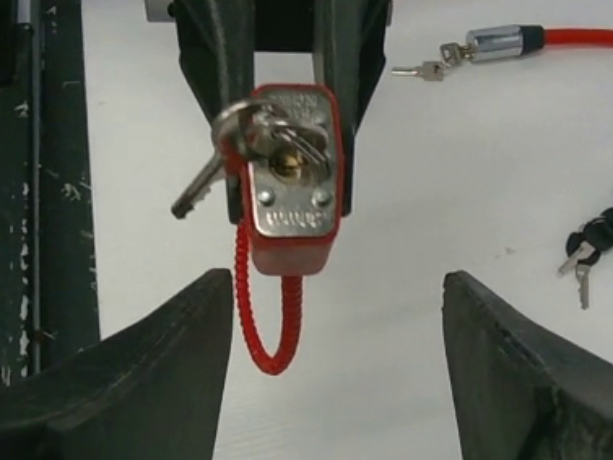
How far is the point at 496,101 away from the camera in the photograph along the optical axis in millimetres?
481

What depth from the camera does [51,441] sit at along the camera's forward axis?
0.06 meters

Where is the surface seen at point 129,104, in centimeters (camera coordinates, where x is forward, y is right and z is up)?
(49.1, -13.5, 9.6)

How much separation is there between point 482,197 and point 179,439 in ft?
1.20

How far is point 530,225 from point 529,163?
5.3 cm

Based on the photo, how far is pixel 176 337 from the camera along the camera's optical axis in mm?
103

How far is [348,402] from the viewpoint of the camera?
0.37 m

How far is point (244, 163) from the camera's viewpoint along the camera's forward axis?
0.12 metres

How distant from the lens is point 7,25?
0.52m

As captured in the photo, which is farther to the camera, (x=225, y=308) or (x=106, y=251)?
(x=106, y=251)

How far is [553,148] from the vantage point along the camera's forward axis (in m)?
0.46

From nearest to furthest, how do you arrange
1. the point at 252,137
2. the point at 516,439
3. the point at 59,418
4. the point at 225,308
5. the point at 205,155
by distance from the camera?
the point at 59,418 → the point at 516,439 → the point at 252,137 → the point at 225,308 → the point at 205,155

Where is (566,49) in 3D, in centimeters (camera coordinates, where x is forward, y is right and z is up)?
(50.7, 21.4, 14.9)

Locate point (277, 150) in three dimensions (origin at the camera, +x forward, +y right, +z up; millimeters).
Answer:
(115, -5, 14)

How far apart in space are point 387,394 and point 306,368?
50 millimetres

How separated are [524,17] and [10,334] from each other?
0.46 meters

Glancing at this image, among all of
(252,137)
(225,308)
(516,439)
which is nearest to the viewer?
(516,439)

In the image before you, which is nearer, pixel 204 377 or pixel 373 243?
pixel 204 377

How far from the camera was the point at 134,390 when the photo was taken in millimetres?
83

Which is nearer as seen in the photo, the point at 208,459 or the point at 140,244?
the point at 208,459

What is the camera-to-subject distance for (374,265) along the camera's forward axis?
413 mm

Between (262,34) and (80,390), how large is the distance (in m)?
0.15

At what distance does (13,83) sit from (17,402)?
1.597ft
